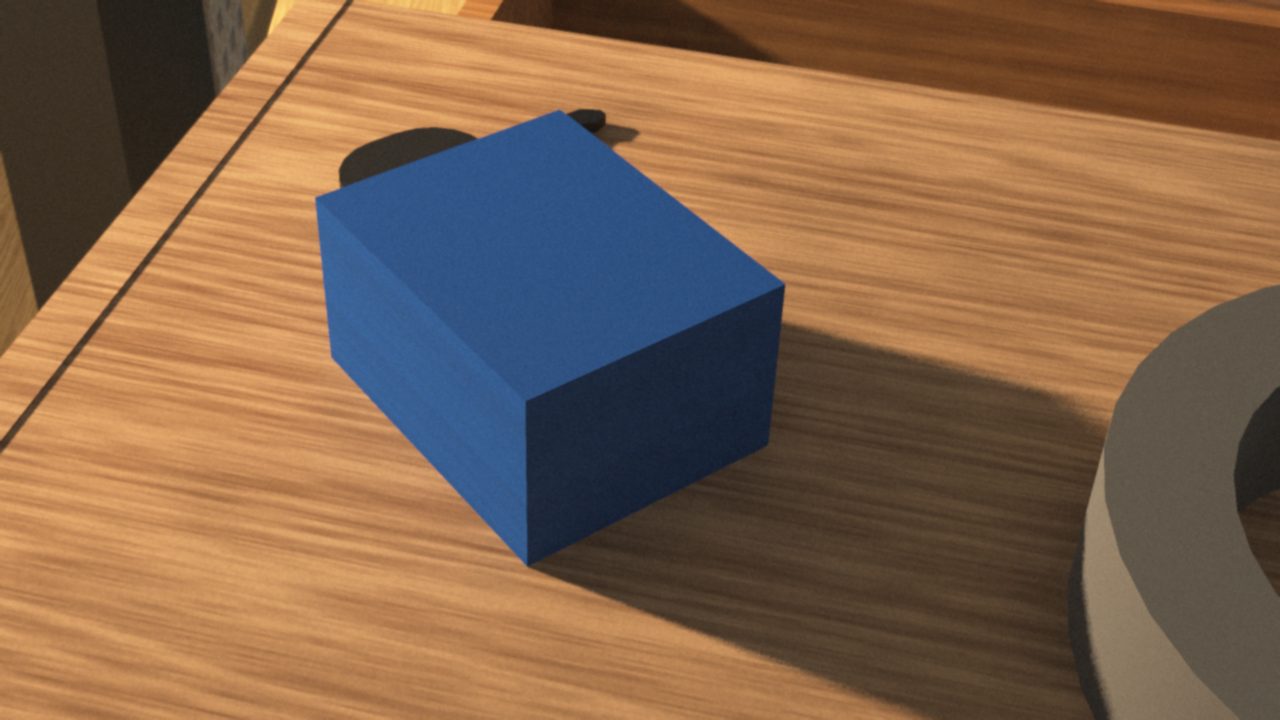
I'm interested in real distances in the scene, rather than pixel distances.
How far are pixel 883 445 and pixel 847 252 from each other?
0.047 meters

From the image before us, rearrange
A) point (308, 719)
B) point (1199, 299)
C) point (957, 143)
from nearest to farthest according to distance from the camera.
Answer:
point (308, 719), point (1199, 299), point (957, 143)

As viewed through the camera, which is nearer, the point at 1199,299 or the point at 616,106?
the point at 1199,299

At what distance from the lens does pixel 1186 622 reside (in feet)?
0.658

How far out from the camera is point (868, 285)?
28.7 centimetres

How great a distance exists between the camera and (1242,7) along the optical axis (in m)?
0.419

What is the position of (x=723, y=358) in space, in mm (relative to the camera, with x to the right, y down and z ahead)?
(11, 0, 238)

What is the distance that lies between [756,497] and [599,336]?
3.7 centimetres

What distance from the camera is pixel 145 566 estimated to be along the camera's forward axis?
235mm

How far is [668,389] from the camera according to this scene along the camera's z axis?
235 millimetres

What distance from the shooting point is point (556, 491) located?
0.760 ft

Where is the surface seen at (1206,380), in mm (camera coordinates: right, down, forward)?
(75, 3, 234)

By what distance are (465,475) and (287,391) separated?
0.120 ft

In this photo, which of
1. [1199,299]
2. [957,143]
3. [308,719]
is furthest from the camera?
[957,143]

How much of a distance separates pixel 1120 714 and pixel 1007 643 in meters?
0.021

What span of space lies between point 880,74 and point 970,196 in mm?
144

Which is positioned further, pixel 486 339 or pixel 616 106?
pixel 616 106

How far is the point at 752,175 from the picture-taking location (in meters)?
0.311

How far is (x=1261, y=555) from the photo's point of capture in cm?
24.3

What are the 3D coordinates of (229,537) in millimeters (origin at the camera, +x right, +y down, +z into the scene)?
(-56, 24, 239)

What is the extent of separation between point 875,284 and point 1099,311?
36mm

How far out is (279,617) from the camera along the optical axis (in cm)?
22.8
